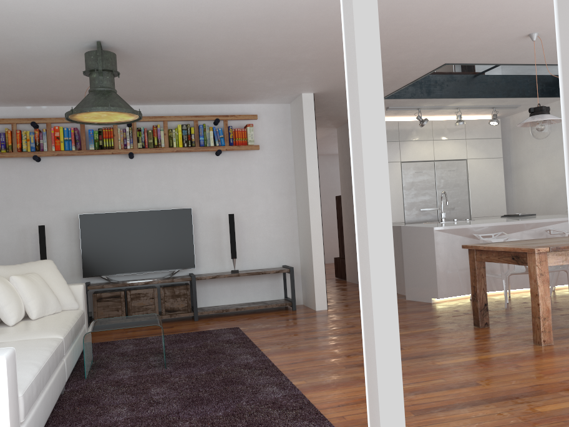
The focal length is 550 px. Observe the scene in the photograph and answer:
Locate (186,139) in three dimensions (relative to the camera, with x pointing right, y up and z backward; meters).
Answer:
(-1.13, 0.86, -6.40)

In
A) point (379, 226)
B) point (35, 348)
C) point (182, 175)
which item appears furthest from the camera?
point (182, 175)

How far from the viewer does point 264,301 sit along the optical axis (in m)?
6.68

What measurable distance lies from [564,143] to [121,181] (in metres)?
5.20

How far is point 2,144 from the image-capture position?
5921 mm

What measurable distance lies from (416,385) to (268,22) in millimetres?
2694

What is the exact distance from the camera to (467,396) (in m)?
3.12

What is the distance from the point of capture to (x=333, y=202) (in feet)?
42.3

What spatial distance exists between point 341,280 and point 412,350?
493 centimetres

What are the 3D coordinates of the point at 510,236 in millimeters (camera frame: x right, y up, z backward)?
(2711, -273, -6634)

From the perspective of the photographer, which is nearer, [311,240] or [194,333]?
[194,333]

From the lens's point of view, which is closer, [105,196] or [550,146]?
[105,196]

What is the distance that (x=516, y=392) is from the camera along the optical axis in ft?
10.3

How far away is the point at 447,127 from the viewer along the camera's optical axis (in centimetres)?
852

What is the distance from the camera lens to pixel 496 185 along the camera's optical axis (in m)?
8.71

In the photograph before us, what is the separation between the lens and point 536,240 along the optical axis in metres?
5.04

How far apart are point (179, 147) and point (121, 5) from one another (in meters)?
2.90

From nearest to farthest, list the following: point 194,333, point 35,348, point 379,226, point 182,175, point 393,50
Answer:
point 379,226 < point 35,348 < point 393,50 < point 194,333 < point 182,175

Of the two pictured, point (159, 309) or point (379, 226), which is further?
point (159, 309)

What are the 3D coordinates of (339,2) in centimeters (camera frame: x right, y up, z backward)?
(37, 143, -375)

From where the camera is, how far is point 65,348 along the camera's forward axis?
3.70 m

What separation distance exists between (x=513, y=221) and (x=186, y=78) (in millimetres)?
4107

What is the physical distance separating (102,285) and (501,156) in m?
6.30
